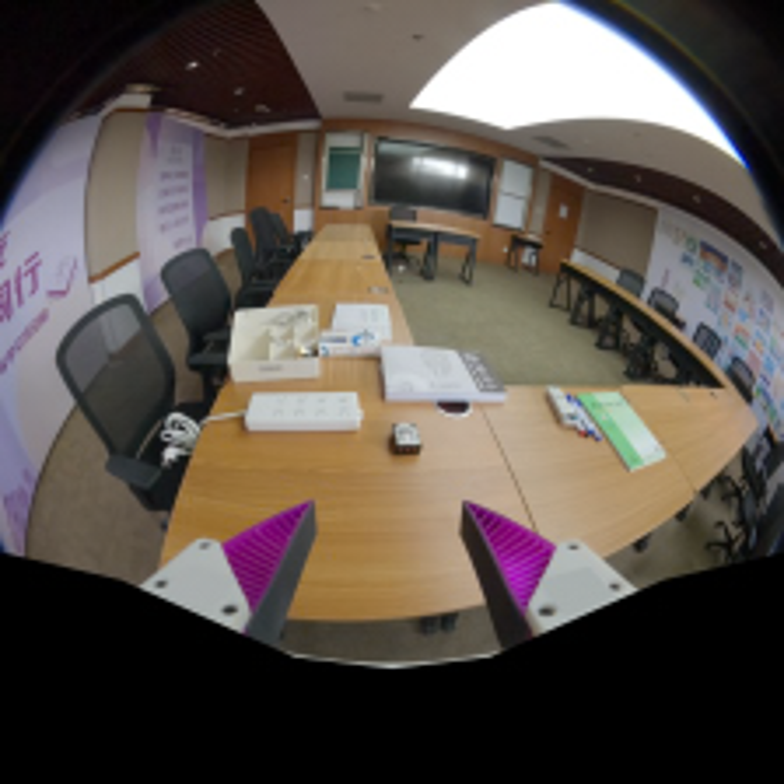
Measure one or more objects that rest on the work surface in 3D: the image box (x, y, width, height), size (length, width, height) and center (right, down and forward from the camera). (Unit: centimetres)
1. white power strip: [245, 392, 119, 38]; [22.1, 7.9, 2.9]; [-16.8, 4.5, 56.9] cm

